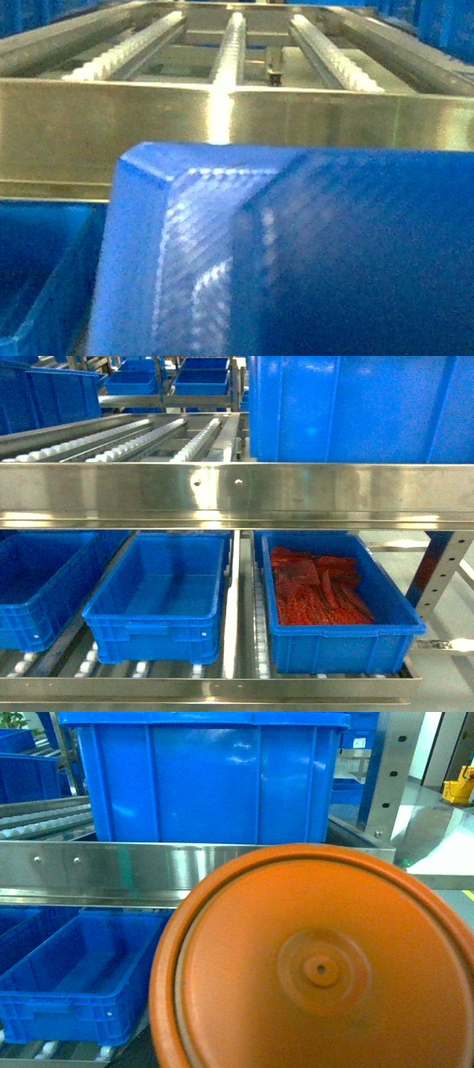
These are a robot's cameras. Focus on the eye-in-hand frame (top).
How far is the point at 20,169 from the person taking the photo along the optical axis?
41.6cm

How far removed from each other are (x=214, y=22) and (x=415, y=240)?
4.116ft

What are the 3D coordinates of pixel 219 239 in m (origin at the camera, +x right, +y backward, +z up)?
(-0.002, -0.060, -0.007)

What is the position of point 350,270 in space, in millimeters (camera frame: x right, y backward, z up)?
(12, -56, -10)

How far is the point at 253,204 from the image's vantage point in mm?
61

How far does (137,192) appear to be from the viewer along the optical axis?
0.07 metres

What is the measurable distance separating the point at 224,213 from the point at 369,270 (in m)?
0.02

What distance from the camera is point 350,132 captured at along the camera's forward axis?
38.7cm

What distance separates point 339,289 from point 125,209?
0.100 ft

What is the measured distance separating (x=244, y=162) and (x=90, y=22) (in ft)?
2.71

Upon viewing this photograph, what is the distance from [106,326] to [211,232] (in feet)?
0.06

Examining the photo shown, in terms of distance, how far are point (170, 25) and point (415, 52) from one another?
1.887 ft

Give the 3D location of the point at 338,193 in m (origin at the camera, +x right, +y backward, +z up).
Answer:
(0.012, -0.061, -0.002)

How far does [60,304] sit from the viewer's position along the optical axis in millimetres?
849

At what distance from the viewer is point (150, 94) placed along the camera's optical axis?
0.39 meters

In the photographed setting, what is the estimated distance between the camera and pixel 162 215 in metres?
0.06

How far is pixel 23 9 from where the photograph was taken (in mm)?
735

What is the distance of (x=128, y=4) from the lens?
3.797ft
